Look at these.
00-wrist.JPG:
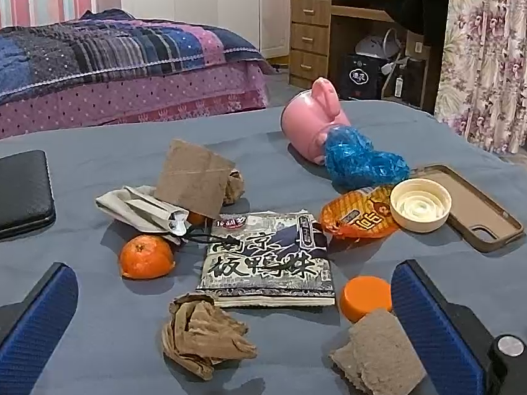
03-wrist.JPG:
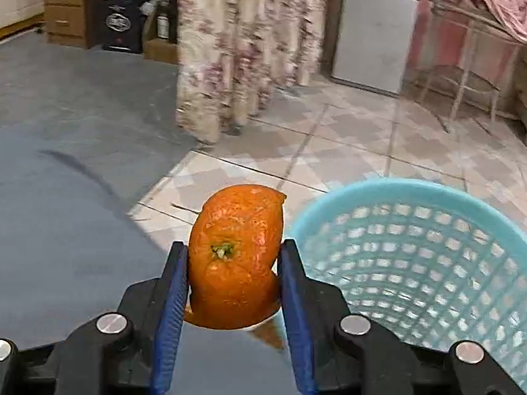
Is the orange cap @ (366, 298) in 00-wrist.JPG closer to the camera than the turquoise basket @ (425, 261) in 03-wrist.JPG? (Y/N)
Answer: Y.
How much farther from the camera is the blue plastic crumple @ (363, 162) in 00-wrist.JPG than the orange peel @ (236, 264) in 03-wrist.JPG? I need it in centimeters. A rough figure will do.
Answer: 28 centimetres.
